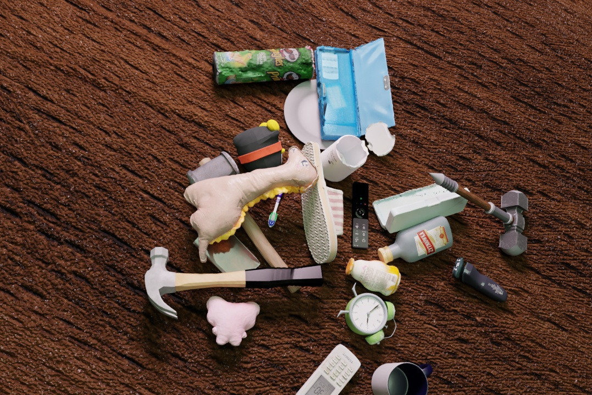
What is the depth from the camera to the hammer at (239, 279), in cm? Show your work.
Edges: (150, 266), (320, 285)
Actual span across the line of sight ~ 32.4 cm
Apparent span = sqrt((320 - 150)**2 + (285 - 266)**2) = 171 px
Focal length ~ 500 px
Depth = focal length * actual span / apparent span = 500 * 32.4 / 171 = 94.7 cm
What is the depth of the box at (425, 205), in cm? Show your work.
Edges: (381, 225), (466, 199)
Actual span across the line of sight ~ 19.8 cm
Apparent span = sqrt((466 - 381)**2 + (225 - 199)**2) = 89 px
Depth = focal length * actual span / apparent span = 500 * 19.8 / 89 = 111.2 cm
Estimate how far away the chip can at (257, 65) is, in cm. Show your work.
Edges: (212, 69), (314, 62)
Actual span across the line of sight ~ 22.9 cm
Apparent span = sqrt((314 - 212)**2 + (69 - 62)**2) = 102 px
Depth = focal length * actual span / apparent span = 500 * 22.9 / 102 = 112.3 cm
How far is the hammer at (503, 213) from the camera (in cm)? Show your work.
Edges: (434, 172), (516, 255)
Actual span across the line of sight ~ 24.9 cm
Apparent span = sqrt((516 - 434)**2 + (255 - 172)**2) = 117 px
Depth = focal length * actual span / apparent span = 500 * 24.9 / 117 = 106.4 cm
